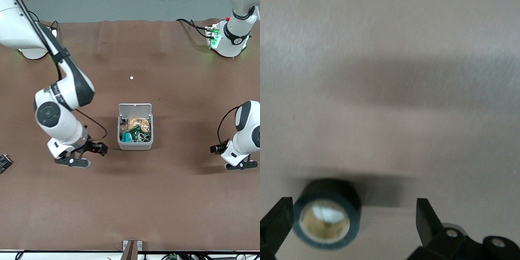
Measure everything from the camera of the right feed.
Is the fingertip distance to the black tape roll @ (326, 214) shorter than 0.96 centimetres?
no
